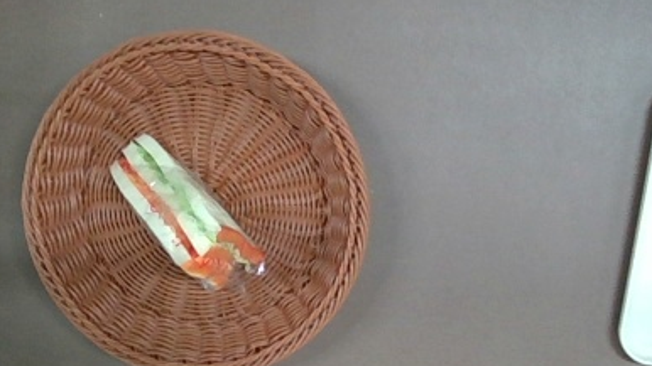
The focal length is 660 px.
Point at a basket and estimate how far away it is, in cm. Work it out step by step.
Location: (301, 135)
Edges: (22, 205), (369, 205)
Apparent size = 369 - 22 = 347 px
Actual size ≈ 29.3 cm
Depth = focal length · actual size / apparent size = 660 · 29.3 / 347 = 55.7 cm
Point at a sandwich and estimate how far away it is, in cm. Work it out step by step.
Location: (184, 209)
Edges: (159, 240), (212, 194)
Apparent size = √((212 - 159)² + (240 - 194)²) = 70 px
Actual size ≈ 5.6 cm
Depth = focal length · actual size / apparent size = 660 · 5.6 / 70 = 52.8 cm
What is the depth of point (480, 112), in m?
0.588
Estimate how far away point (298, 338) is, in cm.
57.2
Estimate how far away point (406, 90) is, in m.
0.585
